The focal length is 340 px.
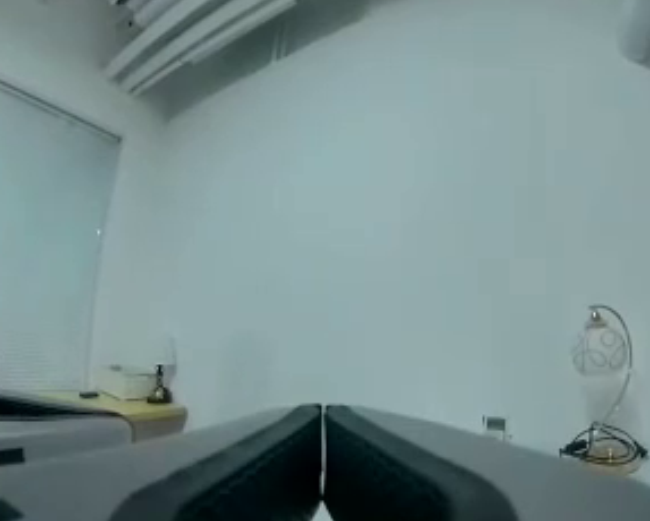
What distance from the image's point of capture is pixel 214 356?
1571 mm

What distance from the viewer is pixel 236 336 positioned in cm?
152.1

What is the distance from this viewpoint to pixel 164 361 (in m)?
1.695

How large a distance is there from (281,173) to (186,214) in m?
0.696

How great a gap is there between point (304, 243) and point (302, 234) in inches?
1.67

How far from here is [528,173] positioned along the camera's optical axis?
99.7 centimetres

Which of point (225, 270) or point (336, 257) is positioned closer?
point (336, 257)

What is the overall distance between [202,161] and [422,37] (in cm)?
136.5

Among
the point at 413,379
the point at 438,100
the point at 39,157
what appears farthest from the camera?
the point at 39,157

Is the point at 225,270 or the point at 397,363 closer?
the point at 397,363

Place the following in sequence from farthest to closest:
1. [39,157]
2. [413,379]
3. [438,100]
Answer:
[39,157], [438,100], [413,379]

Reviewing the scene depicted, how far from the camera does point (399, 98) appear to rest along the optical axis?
1.297 m

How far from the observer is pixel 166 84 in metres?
2.282

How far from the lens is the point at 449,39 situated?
1.216m

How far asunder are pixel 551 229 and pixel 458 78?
2.250 feet

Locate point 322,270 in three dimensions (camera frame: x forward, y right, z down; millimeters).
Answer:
(1345, -9, 41)

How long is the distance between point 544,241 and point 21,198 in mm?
2341

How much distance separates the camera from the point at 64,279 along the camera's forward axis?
1636 millimetres

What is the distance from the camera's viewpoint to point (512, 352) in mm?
944

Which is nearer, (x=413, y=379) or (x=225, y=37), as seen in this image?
(x=413, y=379)

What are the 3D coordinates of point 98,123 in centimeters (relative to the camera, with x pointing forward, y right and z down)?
(181.7, -142.4, -83.6)

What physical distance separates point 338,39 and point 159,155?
145.5cm

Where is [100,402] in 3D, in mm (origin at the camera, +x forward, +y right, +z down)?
(1463, -1093, 709)
